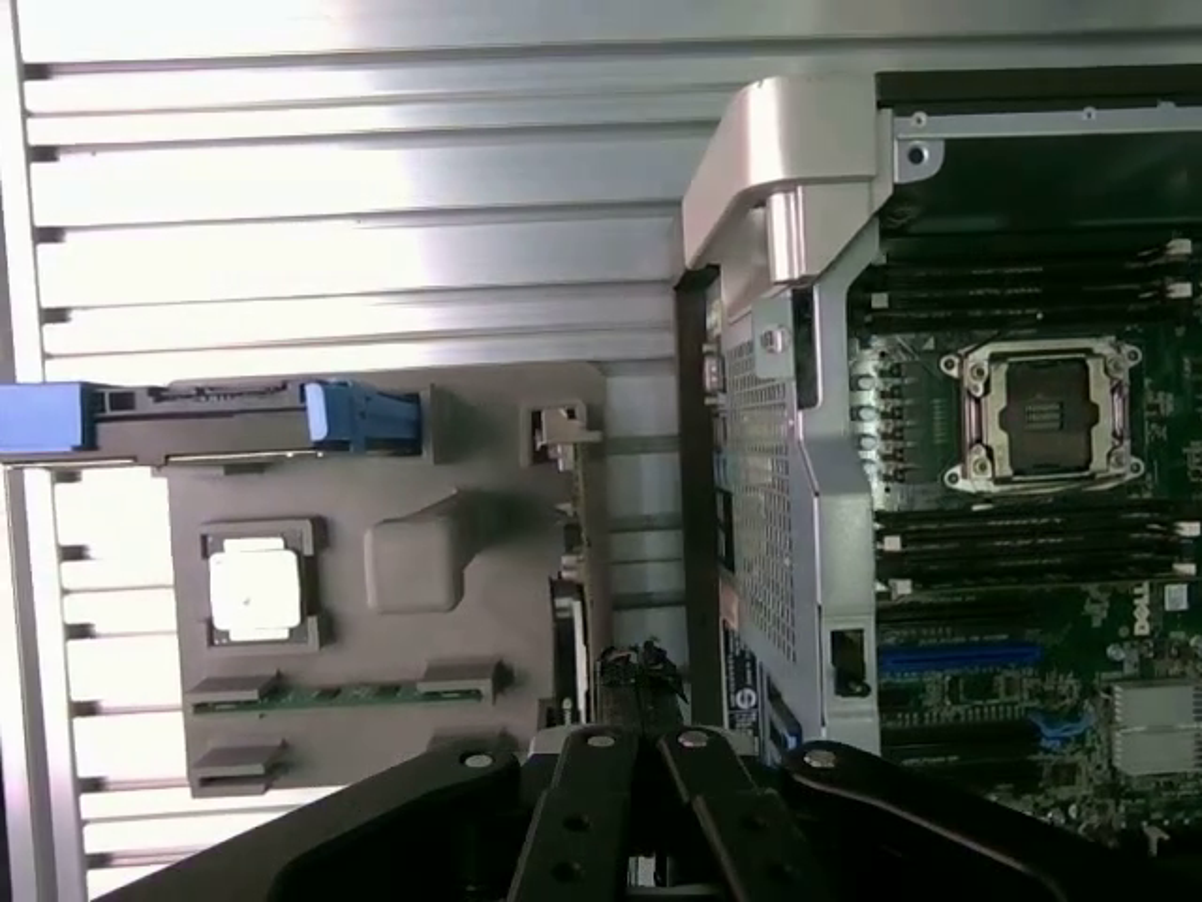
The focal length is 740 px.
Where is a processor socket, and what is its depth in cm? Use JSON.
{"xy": [1045, 403], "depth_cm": 36.0}
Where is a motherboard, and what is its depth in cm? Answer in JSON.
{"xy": [1028, 367], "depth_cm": 35.9}
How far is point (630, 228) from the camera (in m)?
0.37
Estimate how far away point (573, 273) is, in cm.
37.3
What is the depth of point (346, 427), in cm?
22.1
